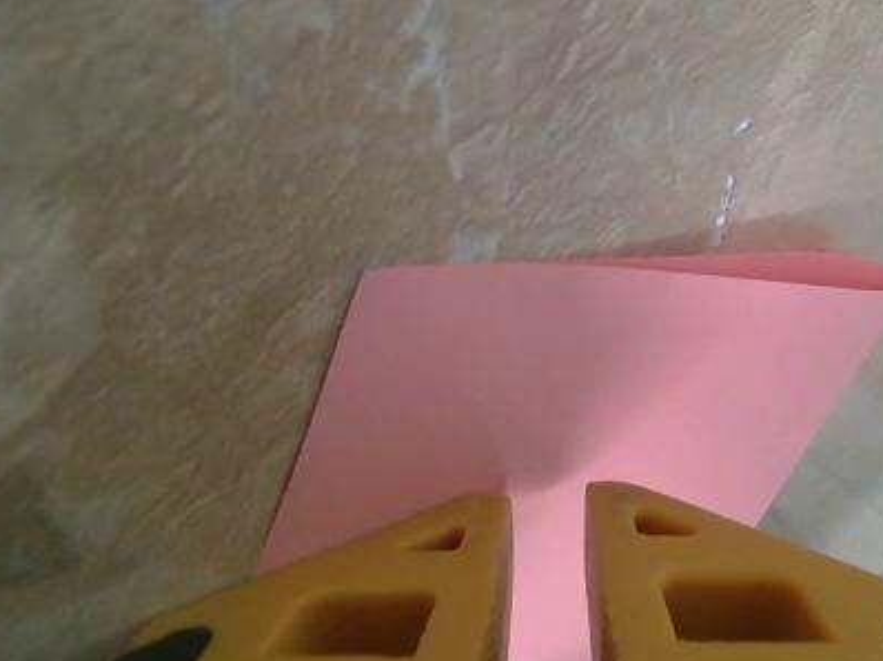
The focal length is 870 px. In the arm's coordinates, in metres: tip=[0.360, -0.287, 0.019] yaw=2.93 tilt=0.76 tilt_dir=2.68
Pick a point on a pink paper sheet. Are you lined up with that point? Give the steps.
Pink paper sheet: at (686, 375)
Where the gripper would land if it went straight down: (521, 503)
Offset right in the image ≈ 0.026 m
Offset up in the image ≈ 0.004 m
Image right, in the arm's axes = (cos(yaw), sin(yaw)) = (cos(2.93), sin(2.93)) = (-0.978, 0.210)
Image up, in the arm's axes = (-sin(yaw), cos(yaw)) = (-0.210, -0.978)
Move = offset right * image right + offset up * image up = 0.026 * (-0.978, 0.210) + 0.004 * (-0.210, -0.978) = (-0.026, 0.002) m
Goal = tip + move = (0.360, -0.287) + (-0.026, 0.002) = (0.334, -0.285) m
Distance to move = sqrt((-0.026)^2 + 0.002^2) = 0.026 m
Lined up (within 0.02 m)? 0.026 >= 0.02, so no
